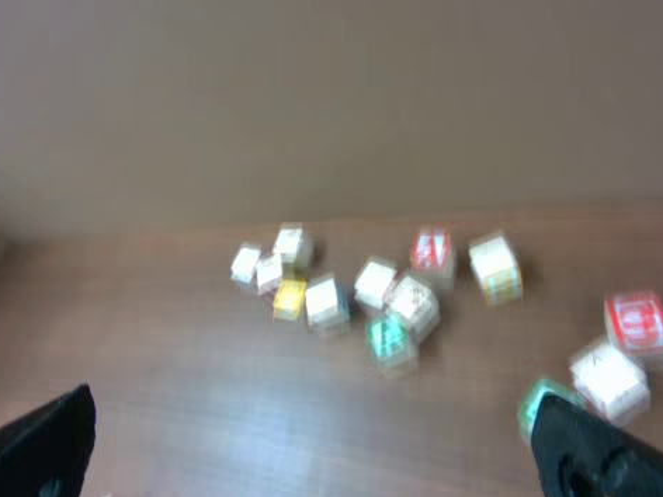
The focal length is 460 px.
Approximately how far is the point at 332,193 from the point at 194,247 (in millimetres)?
221

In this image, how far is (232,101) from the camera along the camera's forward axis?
15.93 inches

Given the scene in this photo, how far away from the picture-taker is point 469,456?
1.040ft

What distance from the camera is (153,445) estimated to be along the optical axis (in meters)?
0.434

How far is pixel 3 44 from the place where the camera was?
16.49 inches

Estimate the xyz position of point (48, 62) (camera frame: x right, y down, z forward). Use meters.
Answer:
(-0.272, -0.179, 0.424)

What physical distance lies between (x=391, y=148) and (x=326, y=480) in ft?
0.910

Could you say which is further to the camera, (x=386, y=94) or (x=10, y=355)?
(x=10, y=355)

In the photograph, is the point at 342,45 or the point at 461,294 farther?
the point at 461,294

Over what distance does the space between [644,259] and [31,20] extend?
21.17 inches

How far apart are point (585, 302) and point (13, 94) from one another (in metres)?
0.592

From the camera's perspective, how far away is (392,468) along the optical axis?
33.3cm

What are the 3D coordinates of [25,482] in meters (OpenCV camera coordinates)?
(-0.050, 0.038, 0.072)

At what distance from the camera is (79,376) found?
1.766 ft

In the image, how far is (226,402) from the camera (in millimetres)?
428

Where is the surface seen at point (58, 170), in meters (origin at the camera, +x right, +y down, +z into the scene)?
(-0.364, -0.104, 0.590)

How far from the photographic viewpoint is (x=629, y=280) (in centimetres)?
34.1

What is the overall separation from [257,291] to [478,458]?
0.273 metres

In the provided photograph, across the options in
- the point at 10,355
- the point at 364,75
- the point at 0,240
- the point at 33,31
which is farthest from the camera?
the point at 0,240

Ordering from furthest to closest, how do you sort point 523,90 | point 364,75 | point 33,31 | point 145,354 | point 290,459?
1. point 145,354
2. point 33,31
3. point 290,459
4. point 364,75
5. point 523,90

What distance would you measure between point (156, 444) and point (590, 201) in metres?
0.453

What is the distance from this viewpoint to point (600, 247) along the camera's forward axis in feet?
1.197

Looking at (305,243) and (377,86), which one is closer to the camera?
(377,86)
